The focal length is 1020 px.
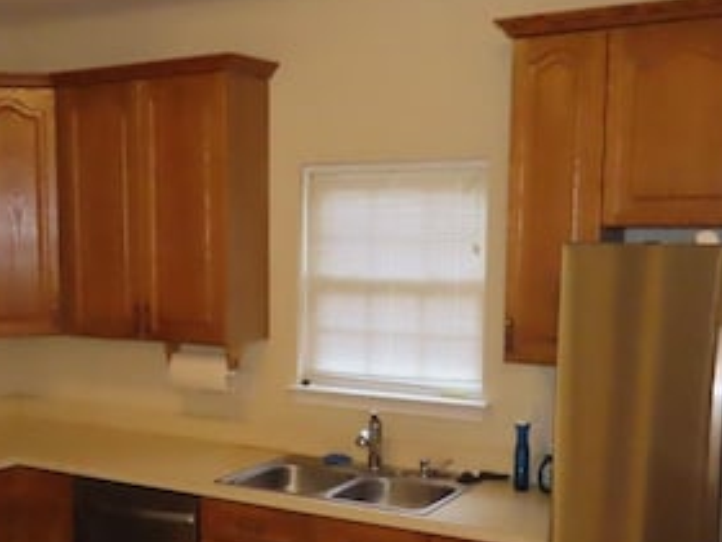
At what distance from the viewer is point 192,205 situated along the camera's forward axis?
388 cm

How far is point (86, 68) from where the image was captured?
4390 mm

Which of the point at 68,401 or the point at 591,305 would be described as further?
the point at 68,401

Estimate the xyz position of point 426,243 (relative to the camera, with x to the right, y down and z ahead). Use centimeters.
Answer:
(24, -9, 385)

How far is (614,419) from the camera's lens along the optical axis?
9.04 ft

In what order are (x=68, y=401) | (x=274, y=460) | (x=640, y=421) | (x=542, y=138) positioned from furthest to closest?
1. (x=68, y=401)
2. (x=274, y=460)
3. (x=542, y=138)
4. (x=640, y=421)

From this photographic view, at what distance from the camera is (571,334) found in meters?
2.83

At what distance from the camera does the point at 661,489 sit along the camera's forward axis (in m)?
2.69

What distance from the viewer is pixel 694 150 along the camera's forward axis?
3081 mm

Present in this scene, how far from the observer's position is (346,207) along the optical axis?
4002 mm

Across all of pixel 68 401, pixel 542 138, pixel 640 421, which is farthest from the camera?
pixel 68 401

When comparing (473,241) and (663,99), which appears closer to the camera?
(663,99)

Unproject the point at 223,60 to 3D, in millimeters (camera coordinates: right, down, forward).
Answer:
(-512, -763, 3793)

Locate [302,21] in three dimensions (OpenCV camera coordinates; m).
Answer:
(-0.23, -0.94, 4.01)

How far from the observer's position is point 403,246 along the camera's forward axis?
389cm

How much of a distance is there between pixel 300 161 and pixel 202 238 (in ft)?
1.65

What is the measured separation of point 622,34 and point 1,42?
9.26ft

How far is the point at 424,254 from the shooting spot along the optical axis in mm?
3855

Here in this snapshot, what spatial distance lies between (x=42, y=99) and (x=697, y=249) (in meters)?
2.68

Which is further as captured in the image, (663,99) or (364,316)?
(364,316)

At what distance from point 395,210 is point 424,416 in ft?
2.56

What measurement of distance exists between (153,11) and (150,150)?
0.70 m

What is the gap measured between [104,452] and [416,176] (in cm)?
164
